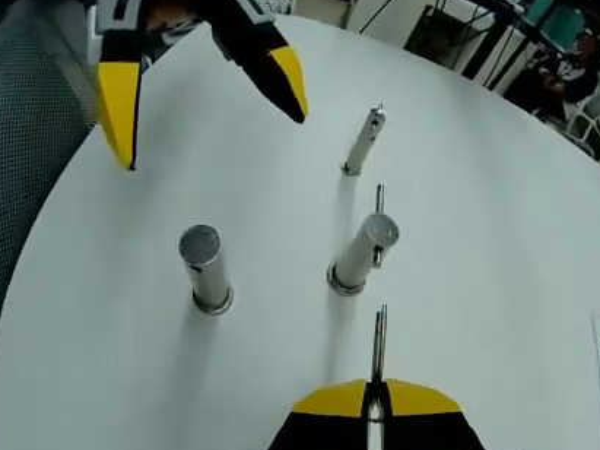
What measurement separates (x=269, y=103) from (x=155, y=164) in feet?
0.42

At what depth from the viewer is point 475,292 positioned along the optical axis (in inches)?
8.55

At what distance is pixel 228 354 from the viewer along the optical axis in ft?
0.54

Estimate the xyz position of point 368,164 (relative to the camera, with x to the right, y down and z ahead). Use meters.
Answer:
(0.061, -0.055, 0.271)

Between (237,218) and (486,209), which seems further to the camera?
(486,209)

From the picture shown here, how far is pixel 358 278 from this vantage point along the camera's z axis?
0.18m

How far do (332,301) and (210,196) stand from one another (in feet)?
0.37

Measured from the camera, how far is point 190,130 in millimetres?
253

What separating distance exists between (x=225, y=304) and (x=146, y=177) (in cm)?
12.0

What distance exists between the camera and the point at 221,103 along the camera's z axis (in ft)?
0.92

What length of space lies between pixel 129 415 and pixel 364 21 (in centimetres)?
206.4

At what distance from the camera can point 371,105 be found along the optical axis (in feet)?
1.07

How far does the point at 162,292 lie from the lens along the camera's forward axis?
17.6 centimetres

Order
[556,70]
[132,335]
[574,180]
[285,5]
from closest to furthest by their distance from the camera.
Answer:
[132,335], [574,180], [285,5], [556,70]

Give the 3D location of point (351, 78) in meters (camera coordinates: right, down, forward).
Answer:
(0.057, -0.184, 0.353)

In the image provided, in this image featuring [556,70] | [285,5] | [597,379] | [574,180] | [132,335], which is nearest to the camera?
[132,335]

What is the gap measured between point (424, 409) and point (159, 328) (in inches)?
5.91

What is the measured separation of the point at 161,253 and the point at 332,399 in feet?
0.48

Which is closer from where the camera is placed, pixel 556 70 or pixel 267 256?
pixel 267 256

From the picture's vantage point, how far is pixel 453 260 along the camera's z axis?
0.23m

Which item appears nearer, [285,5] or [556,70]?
[285,5]

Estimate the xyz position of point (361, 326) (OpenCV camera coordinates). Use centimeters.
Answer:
(3.8, 6.5, 18.8)

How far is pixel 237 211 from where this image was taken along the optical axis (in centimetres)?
21.8
